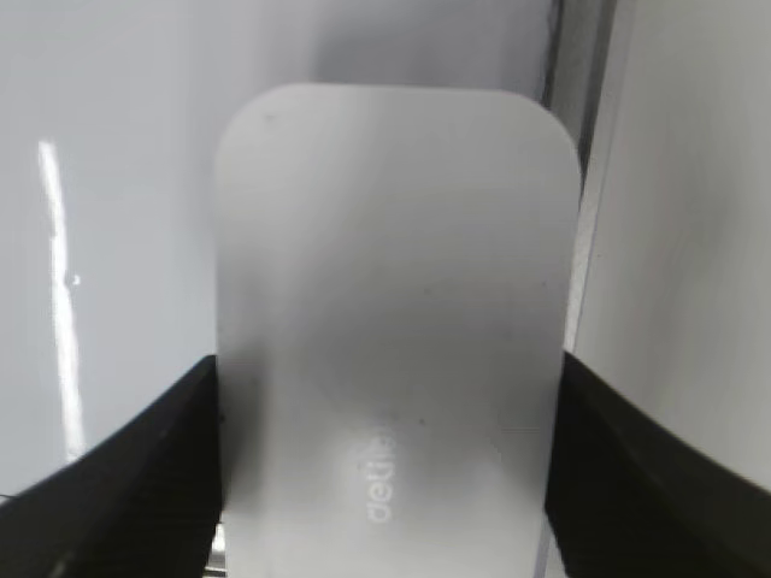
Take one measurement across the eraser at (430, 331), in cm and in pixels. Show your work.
Physical size ≈ 6.0 cm
Endpoints: (218, 331), (563, 331)
Size in the image = 563 - 218 = 345 px
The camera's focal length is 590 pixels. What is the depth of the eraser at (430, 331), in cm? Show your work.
Depth = focal length × physical size / size in the image = 590 × 6.0 / 345 = 10.3 cm
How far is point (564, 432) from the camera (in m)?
0.102
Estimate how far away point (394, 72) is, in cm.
15.3
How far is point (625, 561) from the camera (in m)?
0.080
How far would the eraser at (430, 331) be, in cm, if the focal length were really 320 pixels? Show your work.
Depth = focal length × physical size / size in the image = 320 × 6.0 / 345 = 5.6 cm
